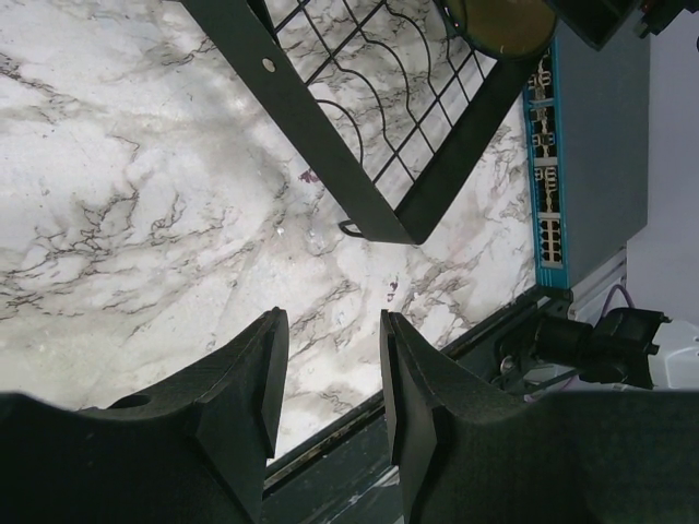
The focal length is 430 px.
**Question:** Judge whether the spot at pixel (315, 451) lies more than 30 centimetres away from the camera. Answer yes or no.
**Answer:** Yes.

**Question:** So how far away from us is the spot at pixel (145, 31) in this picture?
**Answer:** 24.5 centimetres.

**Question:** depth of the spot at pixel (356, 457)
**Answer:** 39.8 centimetres.

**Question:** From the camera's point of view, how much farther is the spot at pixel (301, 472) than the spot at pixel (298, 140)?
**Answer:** 8.2 centimetres.

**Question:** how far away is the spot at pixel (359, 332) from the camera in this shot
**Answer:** 38.2 centimetres.

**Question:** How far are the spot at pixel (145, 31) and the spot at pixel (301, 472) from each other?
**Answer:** 33.9 centimetres.

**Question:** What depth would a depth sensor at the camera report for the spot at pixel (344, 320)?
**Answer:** 36.9 centimetres.

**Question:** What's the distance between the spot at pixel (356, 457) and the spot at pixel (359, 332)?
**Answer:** 12.1 centimetres.

